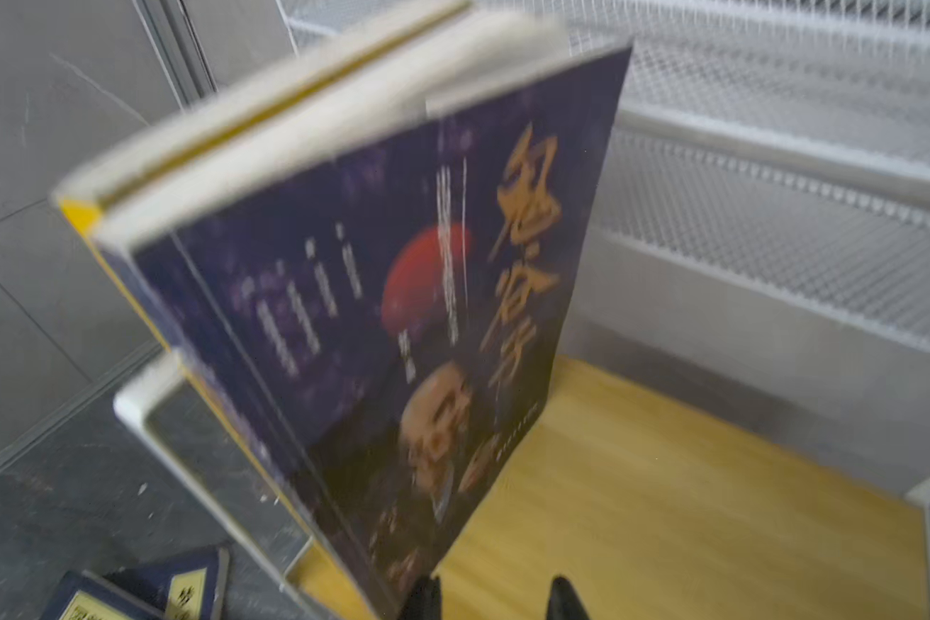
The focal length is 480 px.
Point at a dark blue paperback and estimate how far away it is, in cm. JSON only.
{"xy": [360, 302], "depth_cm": 13.7}
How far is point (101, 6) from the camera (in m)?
0.517
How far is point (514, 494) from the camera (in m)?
0.272
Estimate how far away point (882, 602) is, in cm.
23.7
